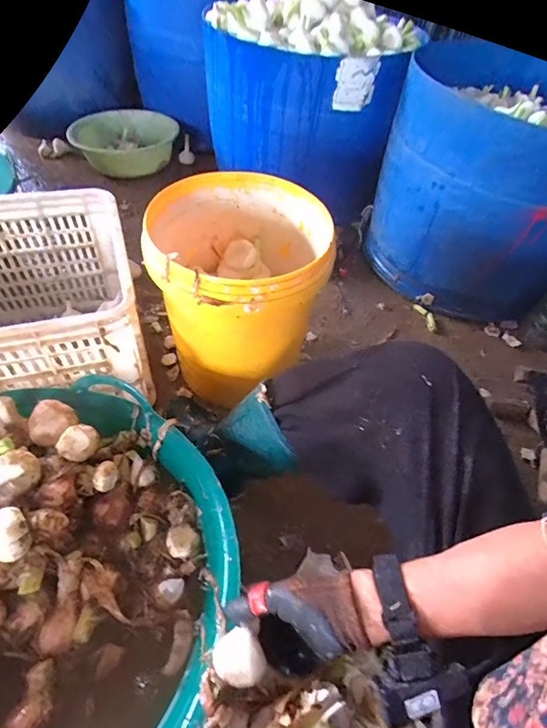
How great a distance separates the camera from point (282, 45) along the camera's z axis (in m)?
0.890

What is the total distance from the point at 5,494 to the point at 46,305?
535 millimetres

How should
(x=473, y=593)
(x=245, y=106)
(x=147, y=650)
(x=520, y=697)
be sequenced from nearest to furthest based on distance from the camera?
(x=520, y=697), (x=473, y=593), (x=147, y=650), (x=245, y=106)

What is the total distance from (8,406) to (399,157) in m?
0.864

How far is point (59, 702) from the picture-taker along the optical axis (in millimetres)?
442

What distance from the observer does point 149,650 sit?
485 mm

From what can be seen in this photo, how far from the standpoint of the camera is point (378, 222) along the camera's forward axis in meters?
1.026

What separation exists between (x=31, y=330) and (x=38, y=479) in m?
0.205

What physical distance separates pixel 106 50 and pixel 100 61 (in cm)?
3.8

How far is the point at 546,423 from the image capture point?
2.353 feet

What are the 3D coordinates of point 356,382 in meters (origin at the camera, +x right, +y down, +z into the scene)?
(0.099, 0.022, 0.474)

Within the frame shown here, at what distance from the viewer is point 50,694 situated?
44.6cm

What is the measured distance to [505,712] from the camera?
0.241 meters

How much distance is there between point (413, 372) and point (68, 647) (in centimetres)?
51.9

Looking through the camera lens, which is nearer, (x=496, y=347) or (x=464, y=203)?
(x=464, y=203)

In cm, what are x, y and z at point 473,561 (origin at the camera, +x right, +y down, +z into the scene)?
(16.7, 16.5, 33.3)

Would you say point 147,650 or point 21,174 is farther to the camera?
point 21,174

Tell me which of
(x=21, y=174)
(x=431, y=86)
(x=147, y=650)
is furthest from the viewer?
(x=21, y=174)

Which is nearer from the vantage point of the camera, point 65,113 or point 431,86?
point 431,86

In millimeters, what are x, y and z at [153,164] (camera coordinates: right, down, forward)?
(-381, -632, 1260)

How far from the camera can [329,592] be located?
0.351m

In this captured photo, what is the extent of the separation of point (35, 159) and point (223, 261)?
3.349 feet

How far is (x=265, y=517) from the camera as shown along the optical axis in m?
0.687
